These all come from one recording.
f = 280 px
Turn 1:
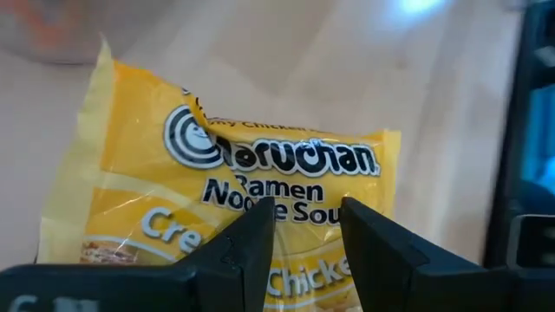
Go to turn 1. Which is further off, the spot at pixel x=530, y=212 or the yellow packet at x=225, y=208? the spot at pixel x=530, y=212
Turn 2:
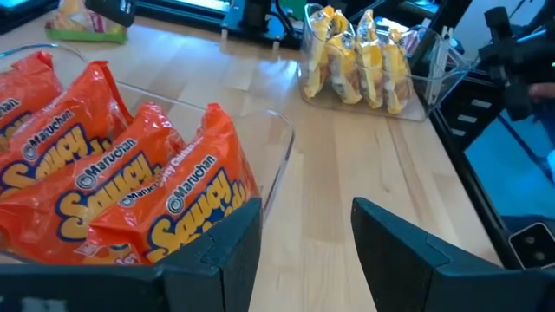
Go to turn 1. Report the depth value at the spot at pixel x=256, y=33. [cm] approximately 16.1 cm
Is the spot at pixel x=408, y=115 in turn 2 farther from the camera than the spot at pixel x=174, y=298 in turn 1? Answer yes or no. yes
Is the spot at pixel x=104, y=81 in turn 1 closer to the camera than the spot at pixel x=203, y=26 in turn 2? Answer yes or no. yes
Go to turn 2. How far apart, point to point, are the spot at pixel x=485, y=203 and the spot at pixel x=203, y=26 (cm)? approximately 58.3 cm
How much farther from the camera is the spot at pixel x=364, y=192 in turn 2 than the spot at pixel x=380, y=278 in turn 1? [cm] 28.1 cm
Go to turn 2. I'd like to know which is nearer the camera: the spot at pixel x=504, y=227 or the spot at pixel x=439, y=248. the spot at pixel x=439, y=248
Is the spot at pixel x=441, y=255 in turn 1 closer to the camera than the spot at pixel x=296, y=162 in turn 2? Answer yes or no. yes
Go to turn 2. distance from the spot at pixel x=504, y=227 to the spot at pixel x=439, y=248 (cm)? approximately 37.6 cm
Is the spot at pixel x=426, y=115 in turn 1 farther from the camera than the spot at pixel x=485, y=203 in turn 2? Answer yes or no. no
